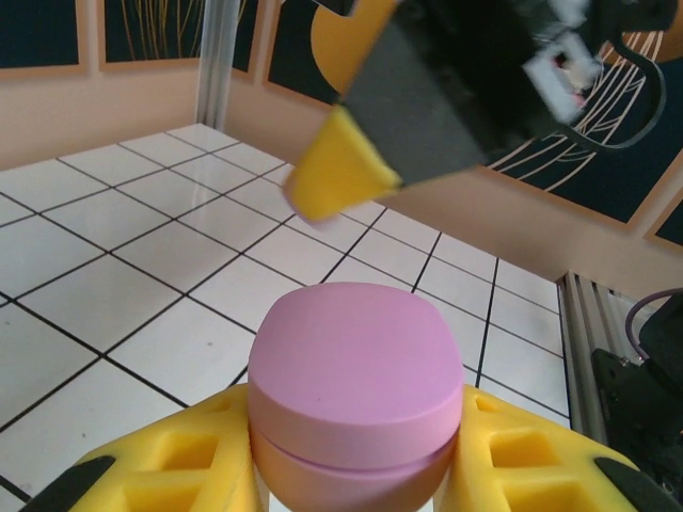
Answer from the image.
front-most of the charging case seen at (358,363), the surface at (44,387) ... the charging case seen at (358,363)
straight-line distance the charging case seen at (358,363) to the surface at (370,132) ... 9 centimeters
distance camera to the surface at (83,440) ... 28 centimeters
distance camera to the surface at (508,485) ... 6 centimeters
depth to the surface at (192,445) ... 7 centimeters
